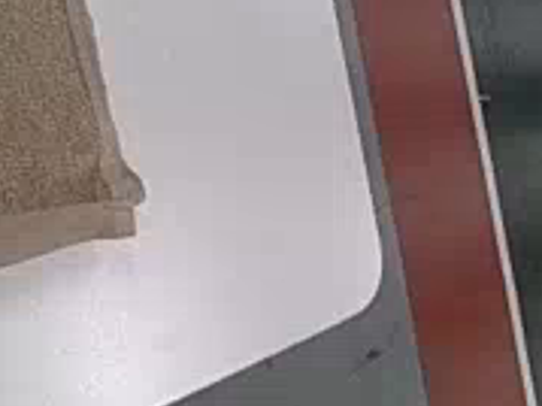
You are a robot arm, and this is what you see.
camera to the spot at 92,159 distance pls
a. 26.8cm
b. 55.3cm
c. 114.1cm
a
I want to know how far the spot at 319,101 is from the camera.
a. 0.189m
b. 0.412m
b
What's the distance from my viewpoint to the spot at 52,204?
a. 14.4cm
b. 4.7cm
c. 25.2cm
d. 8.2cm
c
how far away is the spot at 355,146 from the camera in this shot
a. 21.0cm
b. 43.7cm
b
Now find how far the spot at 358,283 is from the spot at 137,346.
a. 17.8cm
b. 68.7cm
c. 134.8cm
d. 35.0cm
a
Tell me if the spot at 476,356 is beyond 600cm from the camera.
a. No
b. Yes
a
